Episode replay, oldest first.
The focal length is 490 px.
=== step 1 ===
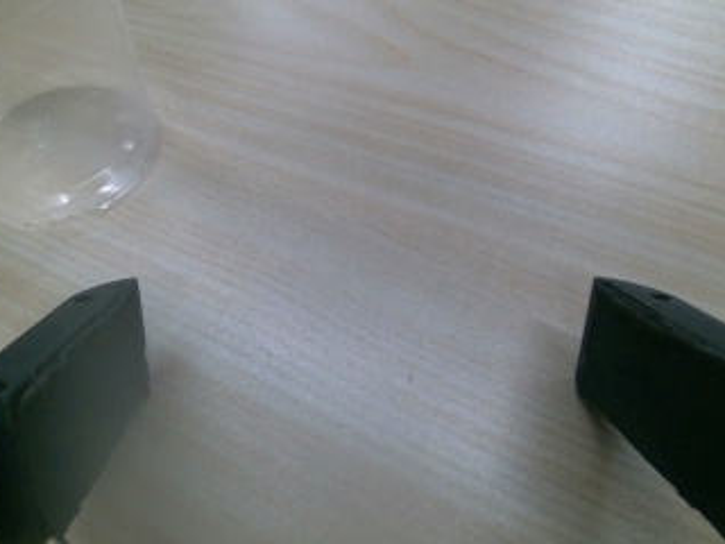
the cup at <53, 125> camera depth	10.9 centimetres
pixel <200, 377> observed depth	9.8 centimetres
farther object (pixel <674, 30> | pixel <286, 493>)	Pixel <674, 30>
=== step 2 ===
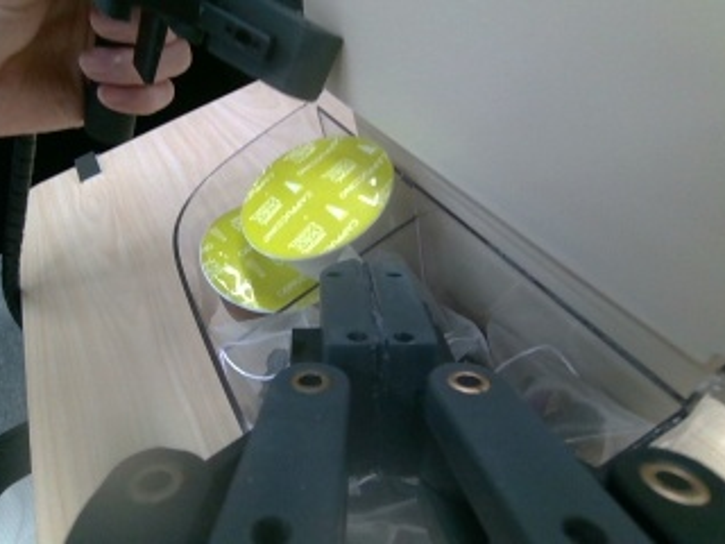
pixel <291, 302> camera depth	15.7 centimetres
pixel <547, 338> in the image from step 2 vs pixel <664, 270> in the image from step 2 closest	Pixel <664, 270> in the image from step 2
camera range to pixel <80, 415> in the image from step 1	6.3 centimetres
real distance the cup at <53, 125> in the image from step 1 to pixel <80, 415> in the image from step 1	7.9 centimetres
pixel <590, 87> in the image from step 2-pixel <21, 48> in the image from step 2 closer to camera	Pixel <590, 87> in the image from step 2
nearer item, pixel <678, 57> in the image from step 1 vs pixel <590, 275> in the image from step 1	Pixel <590, 275> in the image from step 1
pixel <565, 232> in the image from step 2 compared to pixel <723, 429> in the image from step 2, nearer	Pixel <565, 232> in the image from step 2
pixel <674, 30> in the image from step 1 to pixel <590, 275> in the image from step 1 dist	9.7 centimetres
